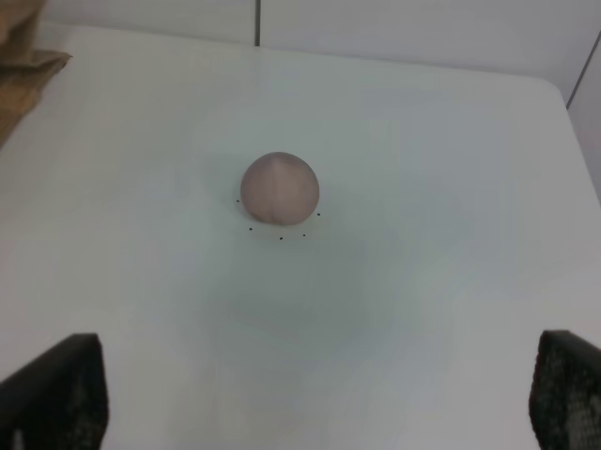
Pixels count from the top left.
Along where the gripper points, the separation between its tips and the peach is 33.9 cm.
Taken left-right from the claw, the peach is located 1.1 cm to the left.
